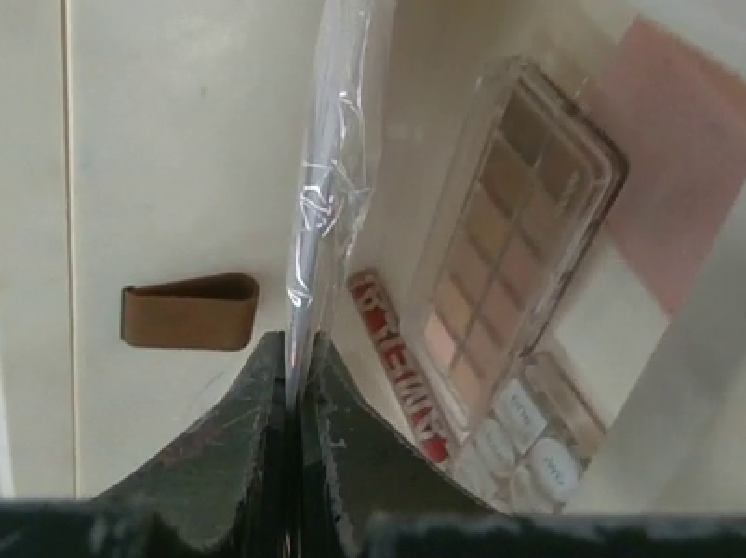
Input: Sanity check: how long is the brown tab handle really, in metres? Digits only.
Output: 0.036
Input: Tell me if the brown tab handle would slide into a 0.03 m opening without touching the sides. Answer yes or no.
Output: yes
Input: what depth is the brown tab handle at
In metres, please. Digits only.
Output: 0.218
